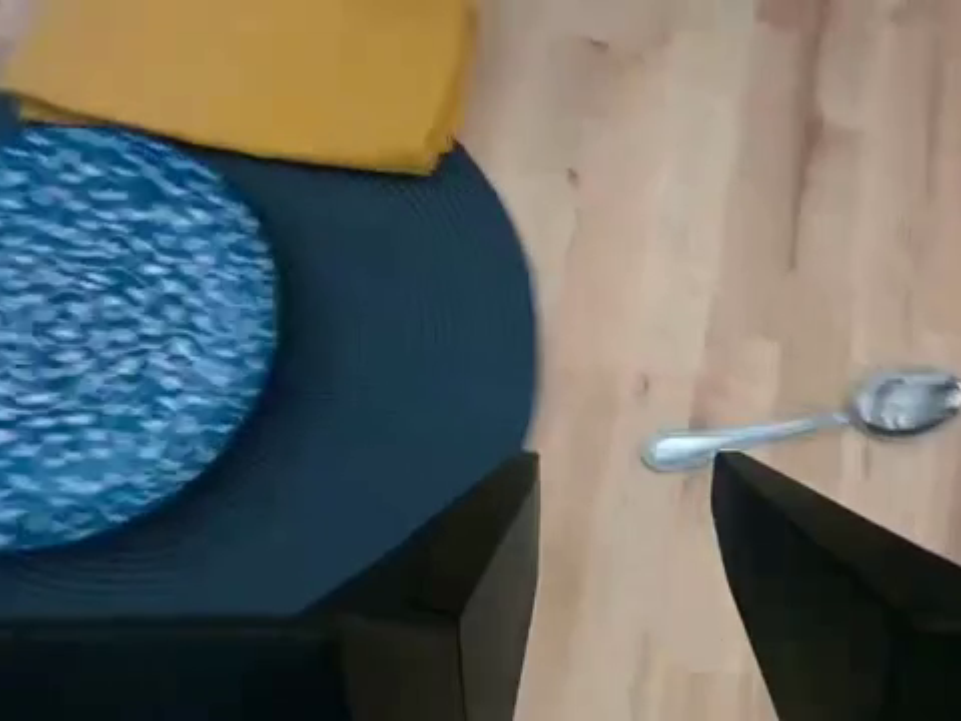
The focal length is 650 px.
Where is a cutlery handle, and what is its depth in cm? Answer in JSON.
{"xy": [677, 449], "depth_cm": 34.3}
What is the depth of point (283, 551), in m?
0.310
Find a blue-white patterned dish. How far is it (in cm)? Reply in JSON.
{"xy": [101, 273], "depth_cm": 33.0}
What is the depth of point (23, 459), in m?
0.303
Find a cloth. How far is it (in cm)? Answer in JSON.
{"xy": [313, 81], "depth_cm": 36.8}
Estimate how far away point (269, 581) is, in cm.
30.6
